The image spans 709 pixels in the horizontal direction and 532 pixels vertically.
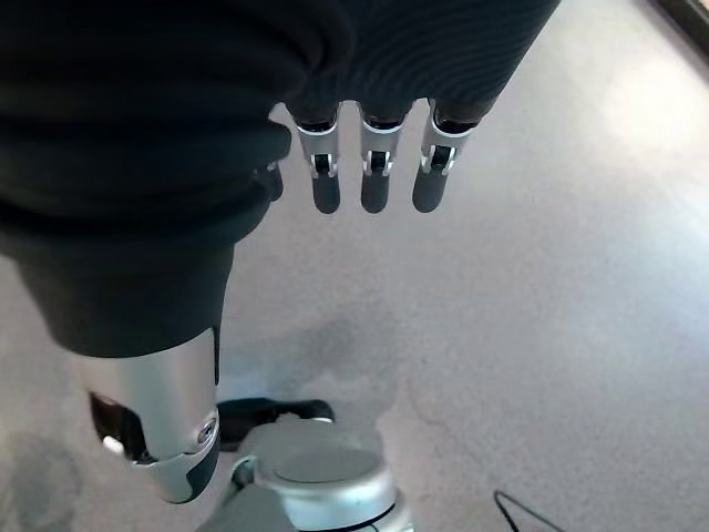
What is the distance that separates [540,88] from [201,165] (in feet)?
2.727

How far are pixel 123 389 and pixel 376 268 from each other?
1.690 ft

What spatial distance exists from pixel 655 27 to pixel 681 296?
1.966 feet

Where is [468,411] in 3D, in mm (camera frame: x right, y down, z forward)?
(199, 199, 542)

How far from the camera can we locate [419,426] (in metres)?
0.535

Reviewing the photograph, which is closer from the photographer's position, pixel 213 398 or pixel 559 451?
pixel 213 398

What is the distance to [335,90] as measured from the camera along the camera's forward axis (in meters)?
0.087

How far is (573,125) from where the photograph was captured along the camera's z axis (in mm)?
669

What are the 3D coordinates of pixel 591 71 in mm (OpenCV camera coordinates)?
(504, -423, 700)

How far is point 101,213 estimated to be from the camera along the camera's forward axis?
63 millimetres

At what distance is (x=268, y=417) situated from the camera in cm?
48.2

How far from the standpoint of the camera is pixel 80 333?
0.081 metres

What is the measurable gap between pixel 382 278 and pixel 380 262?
0.096ft

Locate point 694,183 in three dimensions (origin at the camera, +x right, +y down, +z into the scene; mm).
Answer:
(665, -186, 650)

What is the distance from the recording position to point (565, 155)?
0.653 metres

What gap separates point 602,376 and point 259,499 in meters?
0.580

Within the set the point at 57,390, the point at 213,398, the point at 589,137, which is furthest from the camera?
the point at 589,137

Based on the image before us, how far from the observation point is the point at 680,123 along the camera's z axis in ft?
2.237

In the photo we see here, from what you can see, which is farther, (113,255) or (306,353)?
(306,353)

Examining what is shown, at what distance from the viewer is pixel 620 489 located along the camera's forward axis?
1.715 ft

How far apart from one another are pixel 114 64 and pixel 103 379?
77 mm

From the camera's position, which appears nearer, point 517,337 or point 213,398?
point 213,398

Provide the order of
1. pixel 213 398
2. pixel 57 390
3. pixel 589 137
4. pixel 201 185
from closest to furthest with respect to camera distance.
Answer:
pixel 201 185, pixel 213 398, pixel 57 390, pixel 589 137
